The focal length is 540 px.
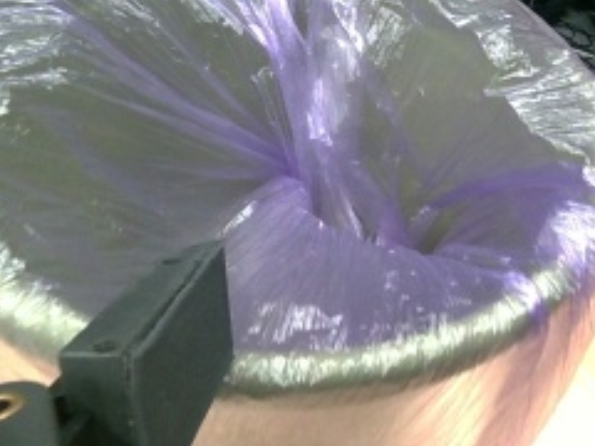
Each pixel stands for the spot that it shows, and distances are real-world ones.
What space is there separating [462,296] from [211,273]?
0.06 meters

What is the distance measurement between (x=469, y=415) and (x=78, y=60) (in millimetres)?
147

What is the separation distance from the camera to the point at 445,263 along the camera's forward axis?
0.14 meters

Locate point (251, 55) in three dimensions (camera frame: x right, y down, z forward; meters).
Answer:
(-0.016, -0.062, 0.205)

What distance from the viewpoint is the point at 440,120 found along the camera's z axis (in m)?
0.17

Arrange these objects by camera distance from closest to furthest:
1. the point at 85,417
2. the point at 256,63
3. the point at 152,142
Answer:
the point at 85,417 < the point at 152,142 < the point at 256,63

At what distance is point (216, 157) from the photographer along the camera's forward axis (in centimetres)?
19.5

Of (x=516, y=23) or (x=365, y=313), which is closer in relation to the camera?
(x=365, y=313)

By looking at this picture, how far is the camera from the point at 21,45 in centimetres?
16.0

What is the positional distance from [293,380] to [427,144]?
0.11 metres

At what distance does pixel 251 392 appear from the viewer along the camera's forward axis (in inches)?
3.83

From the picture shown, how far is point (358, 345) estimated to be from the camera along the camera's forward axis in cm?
11.7

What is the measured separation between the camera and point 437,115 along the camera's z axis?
17.5 centimetres

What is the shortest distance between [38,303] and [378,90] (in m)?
0.13

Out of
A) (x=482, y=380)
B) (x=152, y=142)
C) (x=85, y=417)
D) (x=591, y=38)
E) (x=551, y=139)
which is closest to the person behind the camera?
(x=85, y=417)

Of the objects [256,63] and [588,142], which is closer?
[588,142]

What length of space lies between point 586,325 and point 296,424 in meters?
0.08

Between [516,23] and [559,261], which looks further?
[516,23]

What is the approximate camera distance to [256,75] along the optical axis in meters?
0.21

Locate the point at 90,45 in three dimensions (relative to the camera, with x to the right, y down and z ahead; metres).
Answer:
(-0.060, -0.052, 0.169)

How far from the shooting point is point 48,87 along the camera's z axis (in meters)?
0.16

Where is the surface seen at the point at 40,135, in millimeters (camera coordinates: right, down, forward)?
(-66, -23, 151)

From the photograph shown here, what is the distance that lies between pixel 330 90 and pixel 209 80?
4.4 cm
